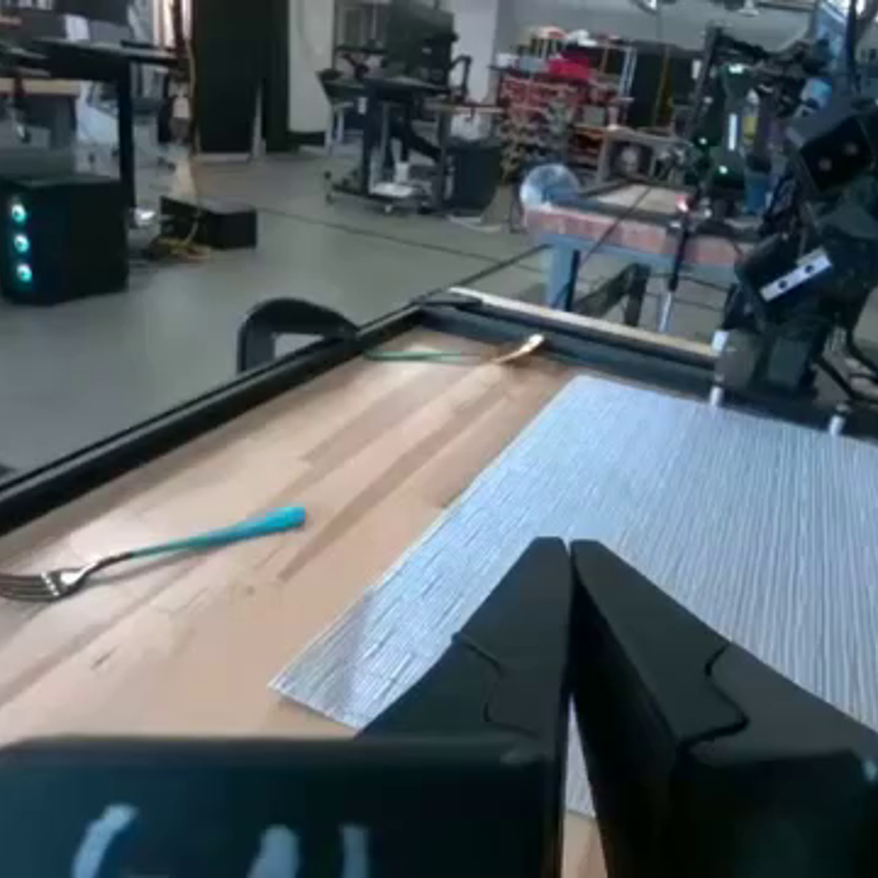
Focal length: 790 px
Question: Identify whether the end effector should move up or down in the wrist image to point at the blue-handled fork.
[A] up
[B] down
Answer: [B] down

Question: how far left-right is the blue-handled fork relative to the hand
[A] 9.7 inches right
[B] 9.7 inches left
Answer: [B] 9.7 inches left

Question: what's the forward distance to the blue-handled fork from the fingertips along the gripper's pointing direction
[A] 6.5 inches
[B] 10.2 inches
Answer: [B] 10.2 inches

